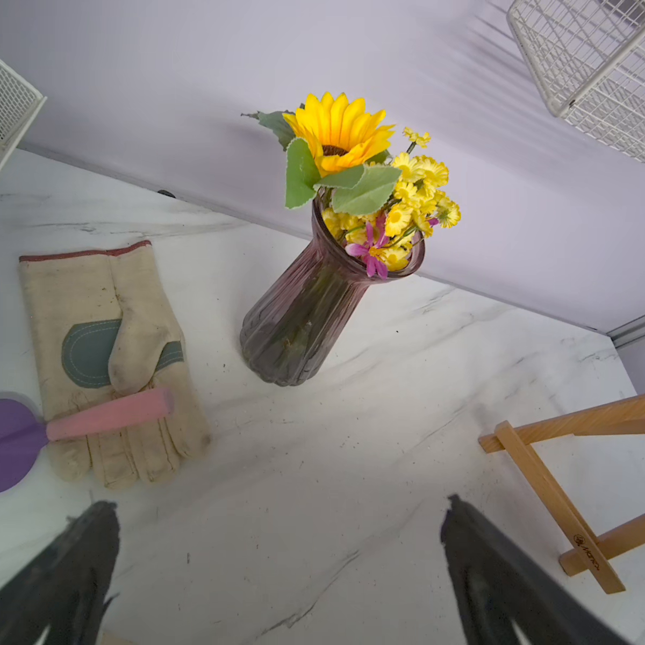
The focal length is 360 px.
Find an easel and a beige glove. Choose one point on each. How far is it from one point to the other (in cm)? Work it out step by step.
Easel: at (637, 415), depth ≈ 40.1 cm
Beige glove: at (78, 287), depth ≈ 38.0 cm
Difference across the image ≈ 62.1 cm
Depth difference = 40.1 − 38.0 = 2.1 cm
Straight-line distance = √(difference across the image² + depth difference²) = √(62.1² + 2.1²) = 62.1 cm
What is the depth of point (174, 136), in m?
0.47
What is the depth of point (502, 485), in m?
0.48
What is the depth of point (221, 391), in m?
0.40
